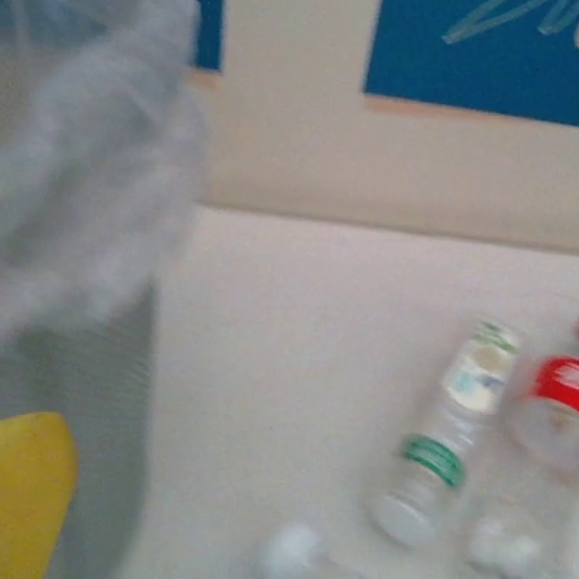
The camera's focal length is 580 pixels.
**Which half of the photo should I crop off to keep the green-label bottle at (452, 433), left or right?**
left

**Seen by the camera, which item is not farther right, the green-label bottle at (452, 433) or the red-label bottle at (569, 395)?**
the green-label bottle

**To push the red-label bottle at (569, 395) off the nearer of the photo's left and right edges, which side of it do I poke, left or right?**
left

